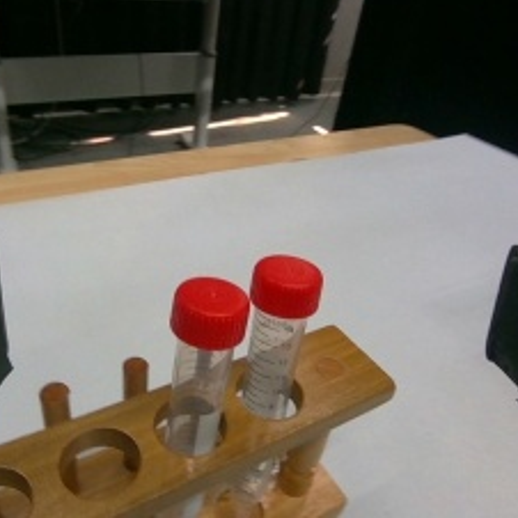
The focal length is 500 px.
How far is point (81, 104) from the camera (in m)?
2.203
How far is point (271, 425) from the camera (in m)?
0.157
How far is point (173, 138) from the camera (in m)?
2.123
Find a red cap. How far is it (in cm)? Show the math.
Position in the image: (212, 303)
Endpoints: (172, 305), (246, 321)
Size in the image = sqrt((246 - 172)^2 + (321 - 305)^2) = 76 px
True size ≈ 2.0 cm
Depth = focal length * true size / size in the image = 500 * 2.0 / 76 = 13.2 cm
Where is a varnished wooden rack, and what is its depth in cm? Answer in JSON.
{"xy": [92, 466], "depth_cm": 20.6}
